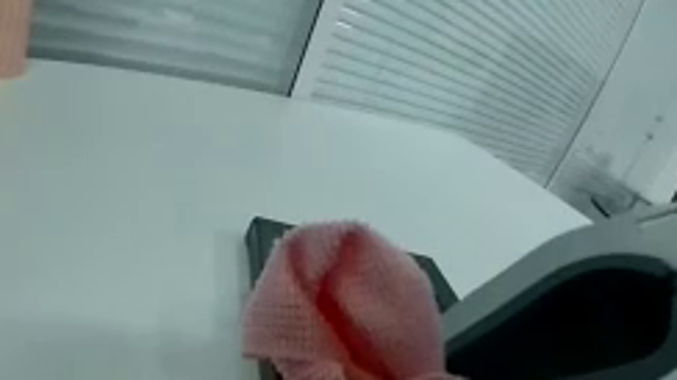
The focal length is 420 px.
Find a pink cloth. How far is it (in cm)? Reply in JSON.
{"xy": [345, 314], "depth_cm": 9.8}
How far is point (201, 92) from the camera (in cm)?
42.4
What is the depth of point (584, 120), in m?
1.092
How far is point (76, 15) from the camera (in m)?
0.365
